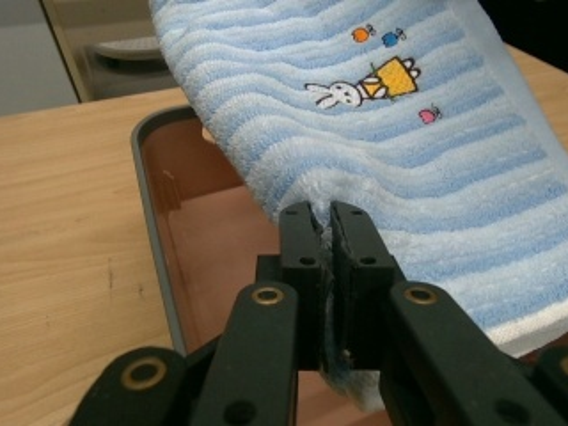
1. Report the depth value at the point at (48, 121). I need it in cm. Return JSON.
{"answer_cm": 44.0}
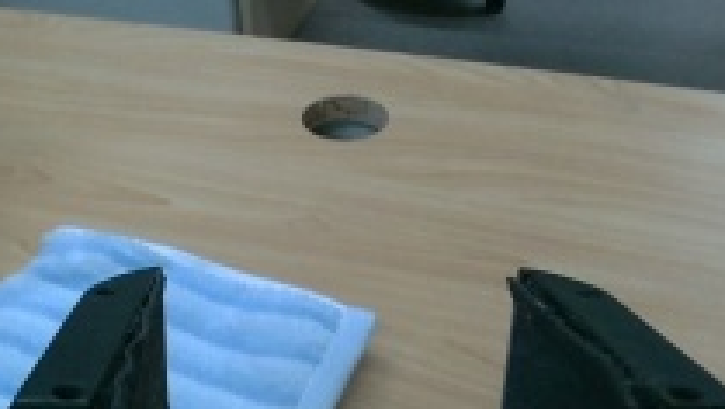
2. Report the depth value at the point at (112, 227). I need it in cm. Return JSON.
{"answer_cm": 35.9}
